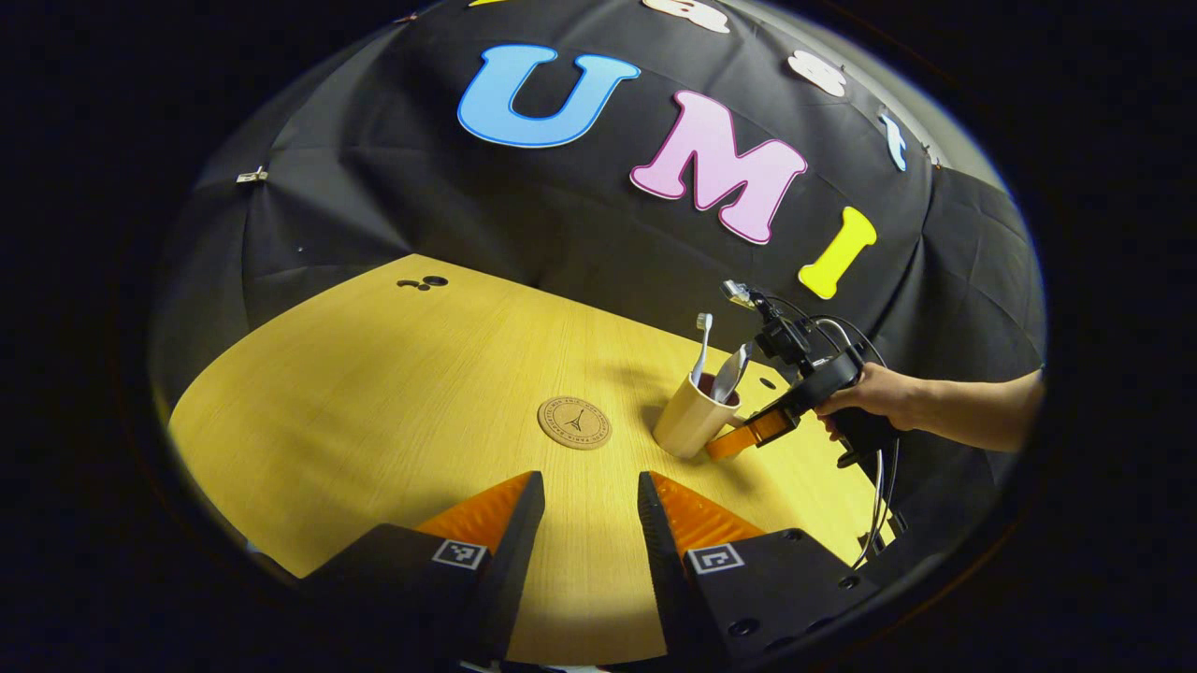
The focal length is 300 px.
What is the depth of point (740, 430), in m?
0.31
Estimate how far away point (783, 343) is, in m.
0.30
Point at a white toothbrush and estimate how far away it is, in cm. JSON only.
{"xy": [696, 372], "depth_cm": 35.6}
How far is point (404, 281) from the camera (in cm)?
47.2
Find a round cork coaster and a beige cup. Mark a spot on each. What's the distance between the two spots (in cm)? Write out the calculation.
Round cork coaster: pixel (575, 423), depth ≈ 34.1 cm
Beige cup: pixel (696, 417), depth ≈ 32.7 cm
Difference across the image ≈ 14.1 cm
Depth difference = 34.1 − 32.7 = 1.4 cm
Total distance = √(difference across the image² + depth difference²) = √(14.1² + 1.4²) = 14.2 cm
